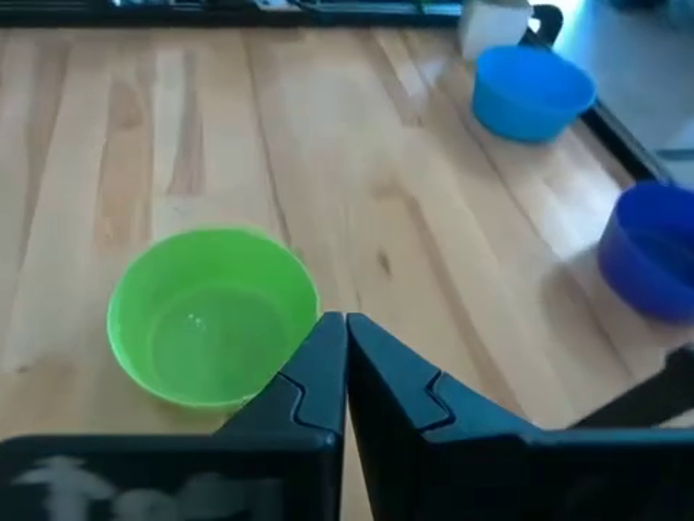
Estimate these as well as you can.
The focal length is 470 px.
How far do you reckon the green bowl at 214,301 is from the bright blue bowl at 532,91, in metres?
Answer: 0.415 metres
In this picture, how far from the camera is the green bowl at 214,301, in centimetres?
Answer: 32.2 centimetres
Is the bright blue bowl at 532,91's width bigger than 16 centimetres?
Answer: no
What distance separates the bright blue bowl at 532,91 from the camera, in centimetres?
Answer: 50.6 centimetres
